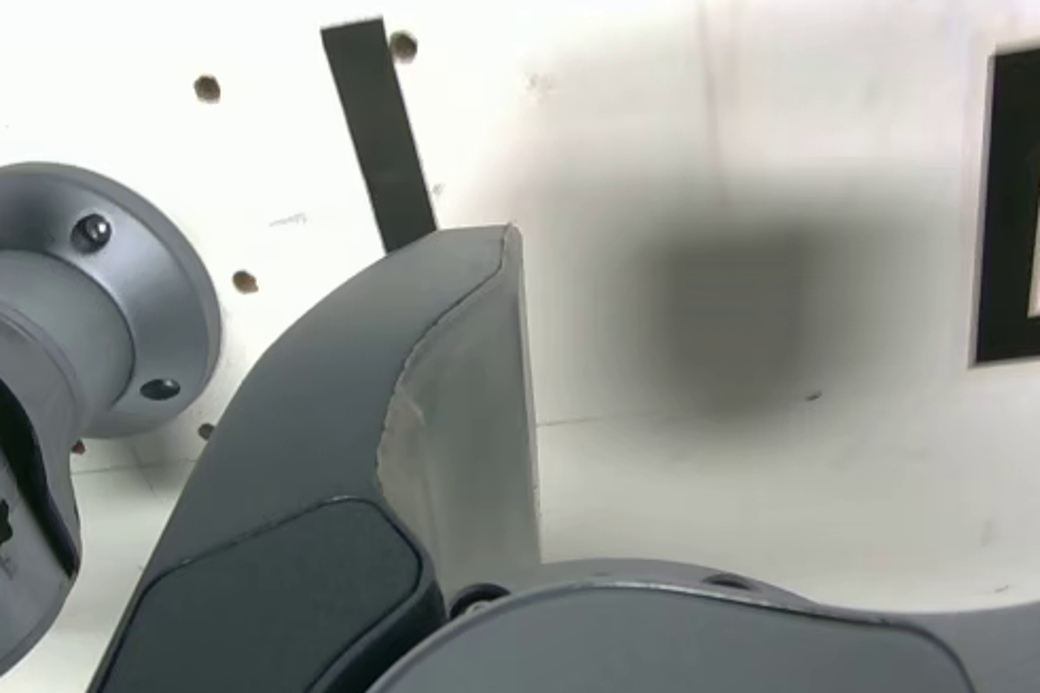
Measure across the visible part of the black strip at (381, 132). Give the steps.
True span: about 1.8 cm
Opposite edges: (355, 140), (410, 125)
Span in the image = sqrt((410 - 355)^2 + (140 - 125)^2) = 57 px
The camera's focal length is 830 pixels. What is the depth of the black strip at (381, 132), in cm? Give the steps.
Distance = focal length * true span / span in the image = 830 * 1.8 / 57 = 26.2 cm
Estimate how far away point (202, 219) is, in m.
0.278
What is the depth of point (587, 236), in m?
0.270
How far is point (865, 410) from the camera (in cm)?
29.2
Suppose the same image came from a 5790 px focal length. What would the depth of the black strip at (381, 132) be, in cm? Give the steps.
Distance = focal length * true span / span in the image = 5790 * 1.8 / 57 = 182.8 cm
